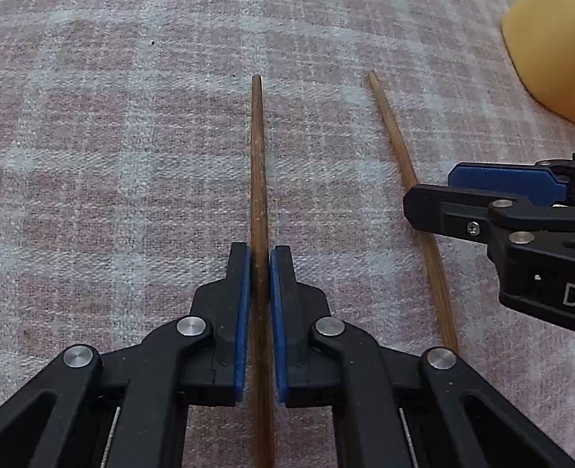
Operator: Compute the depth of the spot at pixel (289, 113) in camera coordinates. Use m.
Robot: Looks like 0.147 metres.
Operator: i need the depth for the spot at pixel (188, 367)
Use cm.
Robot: About 7.5 centimetres.
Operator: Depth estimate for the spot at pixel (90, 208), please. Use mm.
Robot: That's 116 millimetres.
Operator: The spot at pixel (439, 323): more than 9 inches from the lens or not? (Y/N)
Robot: N
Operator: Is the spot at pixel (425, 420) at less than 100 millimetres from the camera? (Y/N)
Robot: Y
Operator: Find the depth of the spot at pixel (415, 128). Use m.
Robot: That's 0.166 metres.
